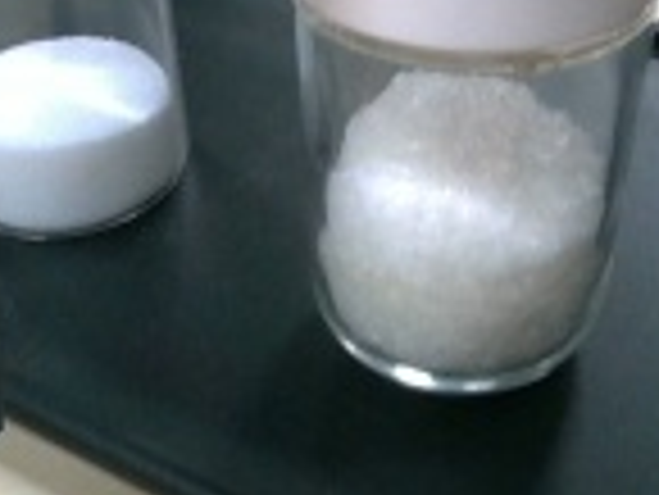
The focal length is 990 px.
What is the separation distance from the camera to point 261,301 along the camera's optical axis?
220 millimetres

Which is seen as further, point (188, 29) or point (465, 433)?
point (188, 29)

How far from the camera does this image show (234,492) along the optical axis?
0.579 ft

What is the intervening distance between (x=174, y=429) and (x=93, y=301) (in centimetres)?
4.2

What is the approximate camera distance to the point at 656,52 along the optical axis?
11.32 inches

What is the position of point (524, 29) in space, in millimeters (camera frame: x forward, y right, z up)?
(134, 27, 30)

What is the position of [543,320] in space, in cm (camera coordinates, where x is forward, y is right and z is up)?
(17.9, 3.9, -1.3)

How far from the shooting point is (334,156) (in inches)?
6.59

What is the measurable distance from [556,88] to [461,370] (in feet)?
0.21

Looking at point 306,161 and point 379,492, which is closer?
point 379,492

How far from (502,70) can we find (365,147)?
0.096ft

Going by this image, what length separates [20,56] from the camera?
0.661ft

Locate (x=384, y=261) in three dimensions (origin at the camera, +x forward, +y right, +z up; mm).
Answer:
(173, 10, -2)

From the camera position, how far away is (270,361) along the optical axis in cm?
20.7

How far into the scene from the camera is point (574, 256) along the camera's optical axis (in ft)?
0.57

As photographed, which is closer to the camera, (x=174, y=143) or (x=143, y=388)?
(x=143, y=388)

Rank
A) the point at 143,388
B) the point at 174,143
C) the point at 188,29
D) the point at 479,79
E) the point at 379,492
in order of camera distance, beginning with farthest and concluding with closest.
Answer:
the point at 188,29
the point at 174,143
the point at 143,388
the point at 379,492
the point at 479,79

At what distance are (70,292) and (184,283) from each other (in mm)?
25

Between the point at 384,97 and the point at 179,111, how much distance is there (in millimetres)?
107

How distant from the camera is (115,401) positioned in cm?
20.0

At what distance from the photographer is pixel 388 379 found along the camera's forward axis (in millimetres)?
202

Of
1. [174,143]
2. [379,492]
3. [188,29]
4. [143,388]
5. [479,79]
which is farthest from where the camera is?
[188,29]

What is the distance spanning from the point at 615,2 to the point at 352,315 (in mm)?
79
